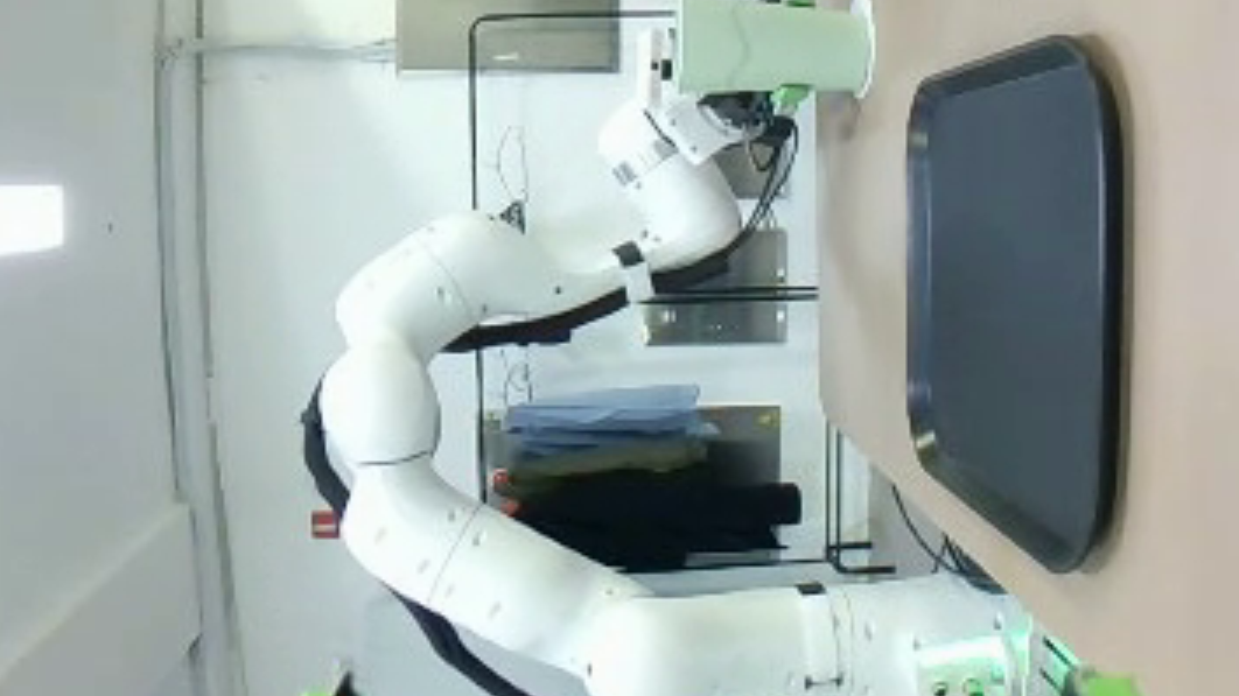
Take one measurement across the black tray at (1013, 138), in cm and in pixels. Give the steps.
Real size ~ 26.3 cm
Opposite edges: (1015, 50), (1015, 540)
Size in pixels = 540 - 50 = 490 px
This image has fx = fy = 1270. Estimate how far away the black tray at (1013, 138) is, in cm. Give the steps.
Distance from the camera = focal length * real size / size in pixels = 1270 * 26.3 / 490 = 68.2 cm
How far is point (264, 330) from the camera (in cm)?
434.0
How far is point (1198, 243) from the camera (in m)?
0.480
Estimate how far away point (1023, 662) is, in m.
1.060
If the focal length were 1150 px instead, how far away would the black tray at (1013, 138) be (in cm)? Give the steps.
Distance from the camera = focal length * real size / size in pixels = 1150 * 26.3 / 490 = 61.7 cm
